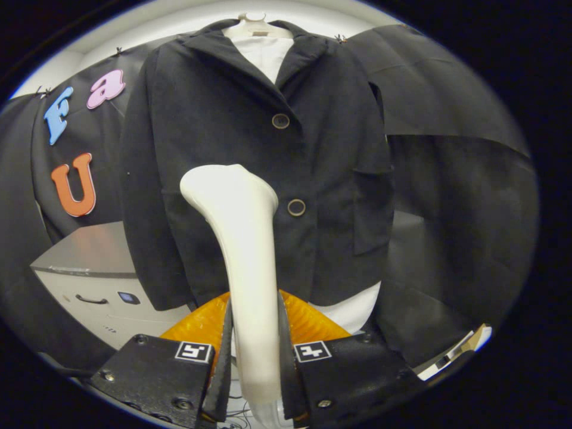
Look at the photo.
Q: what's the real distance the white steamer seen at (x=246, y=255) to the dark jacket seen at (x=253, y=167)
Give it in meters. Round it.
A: It comes to 0.13 meters.
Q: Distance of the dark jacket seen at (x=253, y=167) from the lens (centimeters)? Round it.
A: I'd estimate 22 centimeters.
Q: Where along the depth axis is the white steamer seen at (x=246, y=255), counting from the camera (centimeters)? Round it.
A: Approximately 12 centimeters.
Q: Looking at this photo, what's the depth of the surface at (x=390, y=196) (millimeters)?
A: The depth is 279 millimeters.
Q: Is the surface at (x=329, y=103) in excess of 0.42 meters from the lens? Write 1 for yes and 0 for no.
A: 0
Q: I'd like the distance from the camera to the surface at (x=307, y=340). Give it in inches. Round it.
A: Estimated at 3 inches.
